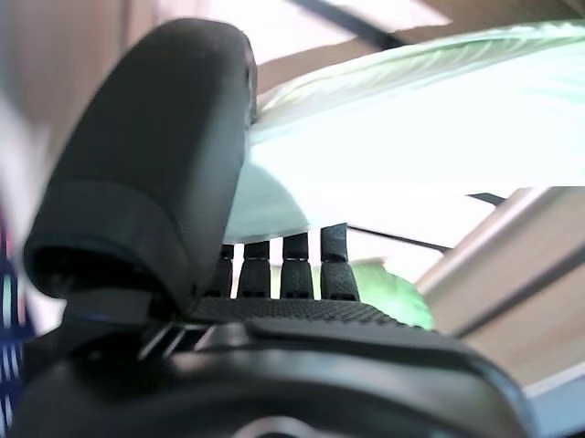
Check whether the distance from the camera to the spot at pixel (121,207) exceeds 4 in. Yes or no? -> no
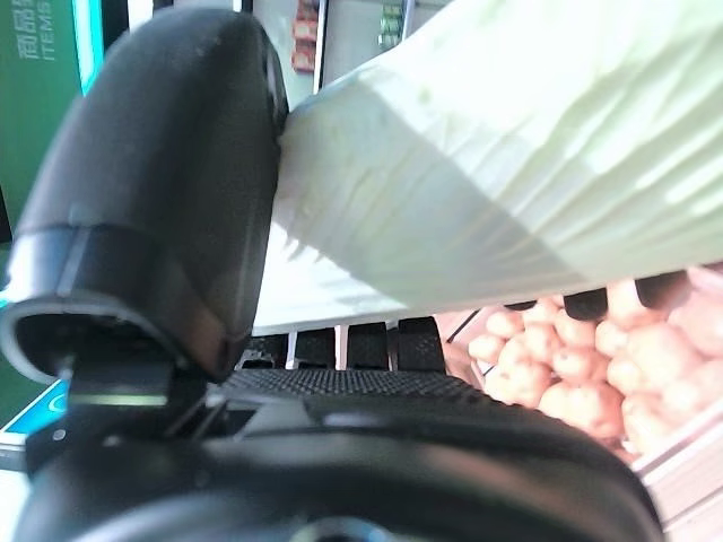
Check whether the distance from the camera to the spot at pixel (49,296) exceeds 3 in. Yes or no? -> no
